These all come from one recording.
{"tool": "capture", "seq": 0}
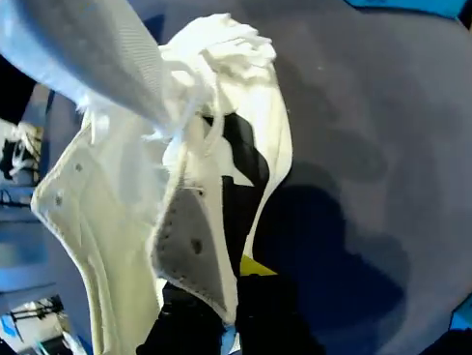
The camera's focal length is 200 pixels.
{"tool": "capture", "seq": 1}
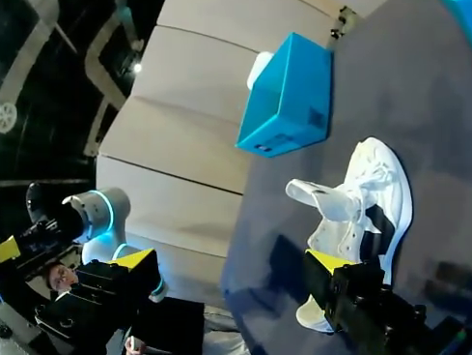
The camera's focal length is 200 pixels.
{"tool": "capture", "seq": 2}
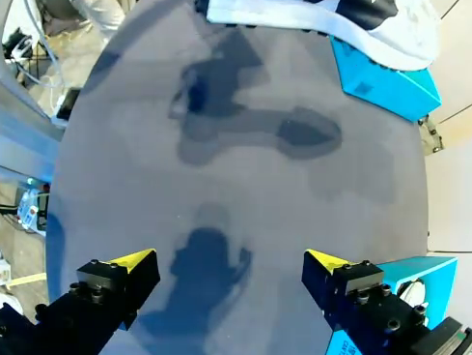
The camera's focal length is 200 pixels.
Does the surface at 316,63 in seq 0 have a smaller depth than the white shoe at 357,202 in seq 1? yes
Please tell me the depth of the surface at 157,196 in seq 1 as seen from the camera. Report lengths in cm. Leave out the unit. 169.5
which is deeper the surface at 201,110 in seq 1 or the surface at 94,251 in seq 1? surface at 201,110 in seq 1
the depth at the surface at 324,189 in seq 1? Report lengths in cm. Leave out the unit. 20.7
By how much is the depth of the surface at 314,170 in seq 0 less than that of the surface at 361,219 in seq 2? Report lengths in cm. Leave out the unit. 20.1
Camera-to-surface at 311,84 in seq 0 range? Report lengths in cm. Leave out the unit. 17.0
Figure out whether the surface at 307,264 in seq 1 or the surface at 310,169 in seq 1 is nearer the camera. surface at 307,264 in seq 1
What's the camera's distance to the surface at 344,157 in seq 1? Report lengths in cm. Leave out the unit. 38.4
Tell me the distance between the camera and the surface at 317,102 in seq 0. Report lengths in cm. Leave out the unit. 16.7
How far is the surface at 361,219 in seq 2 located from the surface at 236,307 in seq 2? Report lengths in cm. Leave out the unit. 30.3
